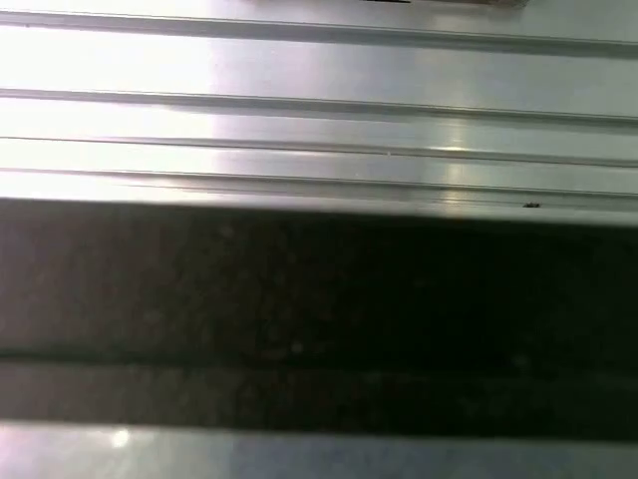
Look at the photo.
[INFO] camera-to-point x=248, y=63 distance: 7.8 inches
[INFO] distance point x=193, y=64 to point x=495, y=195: 6.6 inches
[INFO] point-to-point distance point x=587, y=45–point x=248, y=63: 6.9 inches
